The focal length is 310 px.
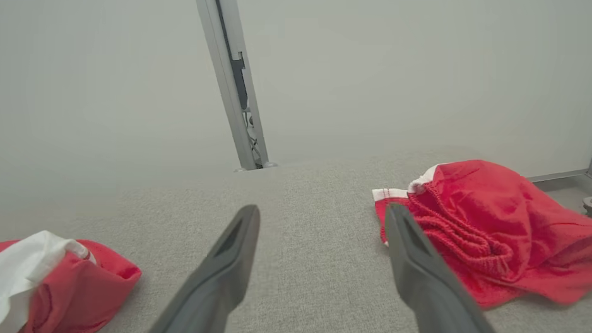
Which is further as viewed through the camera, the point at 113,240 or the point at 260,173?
the point at 260,173

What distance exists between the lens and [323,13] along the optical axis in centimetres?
64.6

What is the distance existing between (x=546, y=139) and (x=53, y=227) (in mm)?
1070

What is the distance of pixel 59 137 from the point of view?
0.709 metres

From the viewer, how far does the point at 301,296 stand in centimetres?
23.6

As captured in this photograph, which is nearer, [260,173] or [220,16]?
[260,173]

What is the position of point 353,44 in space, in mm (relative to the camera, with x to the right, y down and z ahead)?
(122, -260, 675)

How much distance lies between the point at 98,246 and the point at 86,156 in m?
0.564

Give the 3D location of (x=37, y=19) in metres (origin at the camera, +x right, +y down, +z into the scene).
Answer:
(-0.483, -0.276, 0.612)

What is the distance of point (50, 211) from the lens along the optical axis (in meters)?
0.436

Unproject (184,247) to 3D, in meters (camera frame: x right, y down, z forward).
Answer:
(-0.110, 0.080, 0.309)

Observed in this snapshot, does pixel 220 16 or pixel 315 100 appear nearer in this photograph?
pixel 220 16

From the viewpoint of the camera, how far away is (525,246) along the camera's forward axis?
0.203 m

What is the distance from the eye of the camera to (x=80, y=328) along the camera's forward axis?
0.727ft

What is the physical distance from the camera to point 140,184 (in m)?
0.770

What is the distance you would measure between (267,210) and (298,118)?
42.1 centimetres

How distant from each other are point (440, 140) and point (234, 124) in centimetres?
51.7

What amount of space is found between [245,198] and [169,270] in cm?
12.7

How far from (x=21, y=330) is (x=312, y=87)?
24.63 inches

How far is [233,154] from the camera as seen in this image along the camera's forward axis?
766mm

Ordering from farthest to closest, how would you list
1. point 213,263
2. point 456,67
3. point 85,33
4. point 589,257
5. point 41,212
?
point 456,67
point 85,33
point 41,212
point 589,257
point 213,263

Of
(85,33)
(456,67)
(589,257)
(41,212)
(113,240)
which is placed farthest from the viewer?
(456,67)

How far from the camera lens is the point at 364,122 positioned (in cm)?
75.3
